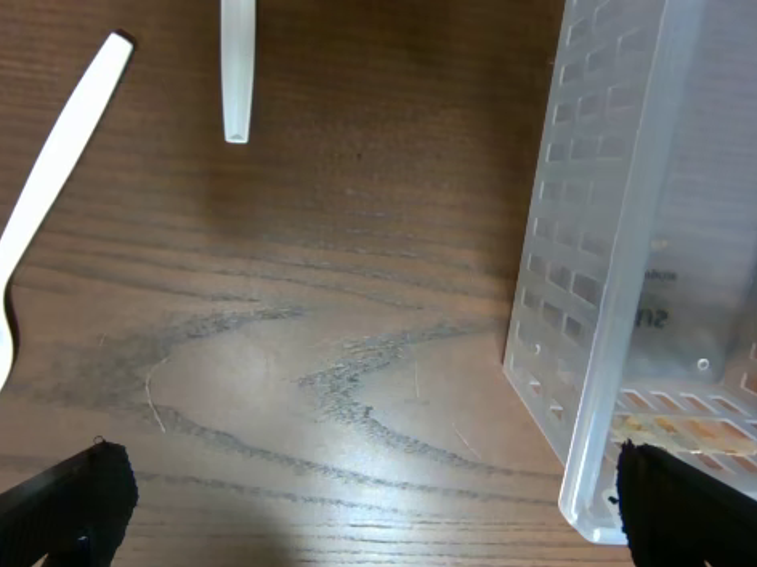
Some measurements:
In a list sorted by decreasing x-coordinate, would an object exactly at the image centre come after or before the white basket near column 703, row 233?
after
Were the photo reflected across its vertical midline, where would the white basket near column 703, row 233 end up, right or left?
left
